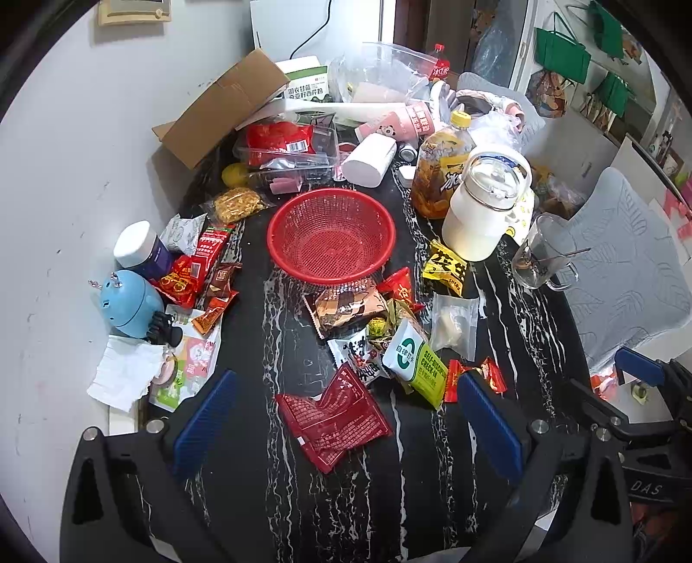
what move in the camera's directions, left/right, up/down and forward/back, gets the white-capped blue jar at pixel x=140, y=251 to where the barcode-labelled red bag at pixel x=337, y=423 is? Give it in centimetres.
=> 28.9 to the right; 19.0 down; 5.8 back
How far should the basket at pixel x=330, y=235 move left/right, up/down and forward/back, in the camera's frame, to reach where the white-capped blue jar at pixel x=140, y=251 is? Give it in centimetres.
=> 27.3 to the left; 3.4 down; 13.0 back
Is the basket at pixel x=330, y=235 thinner than 34 cm in width?
=> Yes
